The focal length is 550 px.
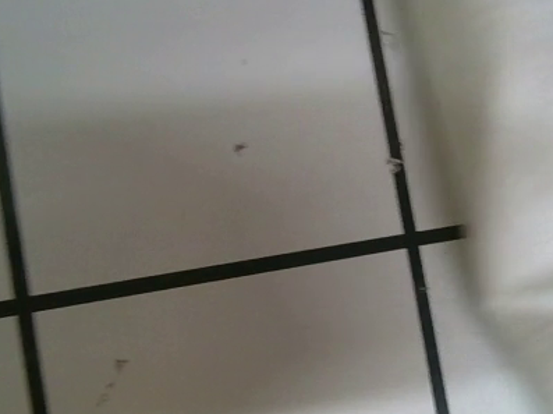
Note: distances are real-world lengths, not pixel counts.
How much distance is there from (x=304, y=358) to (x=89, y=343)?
0.053 meters

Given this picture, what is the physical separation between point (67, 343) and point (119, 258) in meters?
0.024

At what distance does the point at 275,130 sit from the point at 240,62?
2.0 centimetres

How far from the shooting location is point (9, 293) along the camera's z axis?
0.138 meters

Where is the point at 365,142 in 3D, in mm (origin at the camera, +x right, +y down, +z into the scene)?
(24, -17, 150)

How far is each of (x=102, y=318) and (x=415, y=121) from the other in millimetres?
97

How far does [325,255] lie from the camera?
0.144 meters

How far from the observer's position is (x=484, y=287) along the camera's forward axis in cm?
14.6

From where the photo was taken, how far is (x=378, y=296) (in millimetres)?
143

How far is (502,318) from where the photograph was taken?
0.145 m

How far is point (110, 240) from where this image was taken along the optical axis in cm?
14.1

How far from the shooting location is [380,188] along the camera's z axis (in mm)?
148

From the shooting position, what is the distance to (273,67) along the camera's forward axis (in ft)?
0.497

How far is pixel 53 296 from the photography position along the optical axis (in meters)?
0.138

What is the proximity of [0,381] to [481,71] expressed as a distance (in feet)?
0.490

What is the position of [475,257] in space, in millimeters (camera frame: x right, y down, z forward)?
(55, 14, 147)

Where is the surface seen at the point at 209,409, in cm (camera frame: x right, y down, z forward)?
(-1.7, 5.1, 13.6)
